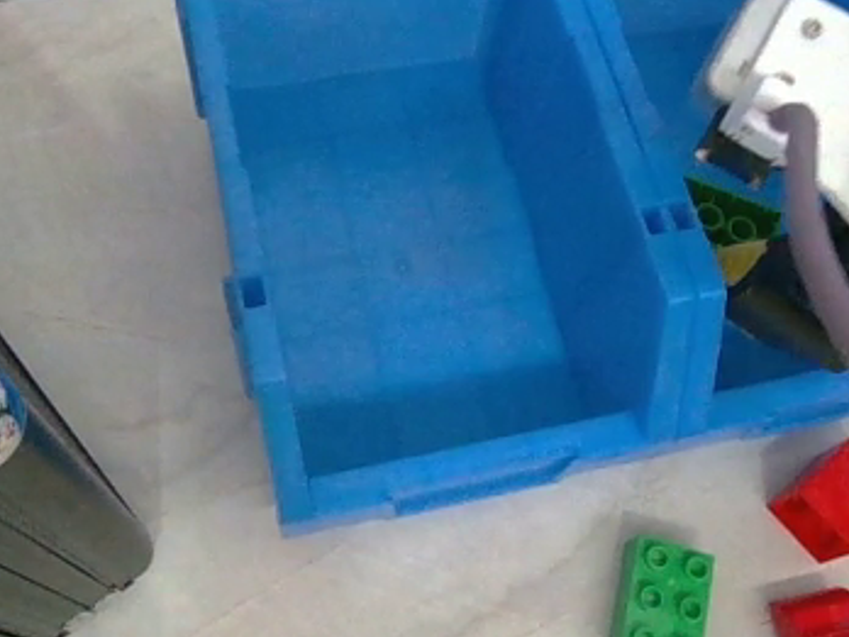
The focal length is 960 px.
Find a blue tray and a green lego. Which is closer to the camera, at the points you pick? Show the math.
Blue tray: pixel (445, 67), depth ≈ 48.4 cm
Green lego: pixel (667, 579), depth ≈ 37.9 cm
Depths: 37.9 < 48.4
Closer to the camera: green lego
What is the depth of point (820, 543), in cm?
39.7
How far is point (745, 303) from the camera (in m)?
0.34
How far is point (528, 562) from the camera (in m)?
0.40
